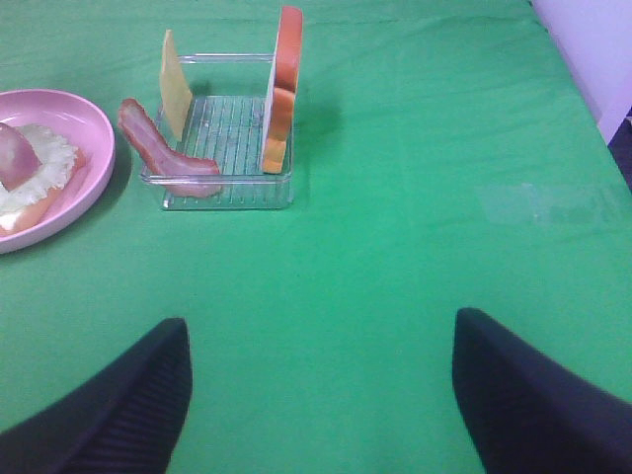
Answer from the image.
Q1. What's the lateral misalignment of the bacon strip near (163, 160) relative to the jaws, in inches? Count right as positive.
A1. -5.1

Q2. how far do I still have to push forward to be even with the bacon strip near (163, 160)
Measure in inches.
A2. 13.3

